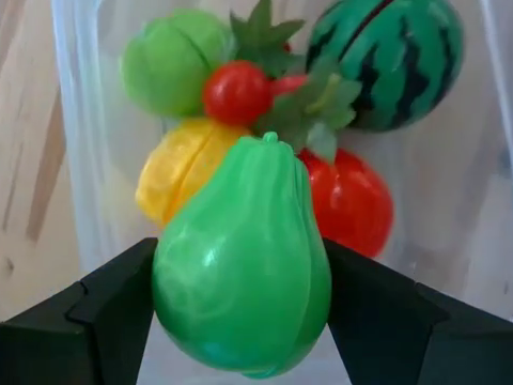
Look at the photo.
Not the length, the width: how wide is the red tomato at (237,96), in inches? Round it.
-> 1 in
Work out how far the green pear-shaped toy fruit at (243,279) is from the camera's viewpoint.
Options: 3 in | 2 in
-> 3 in
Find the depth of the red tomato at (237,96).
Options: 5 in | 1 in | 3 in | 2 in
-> 5 in
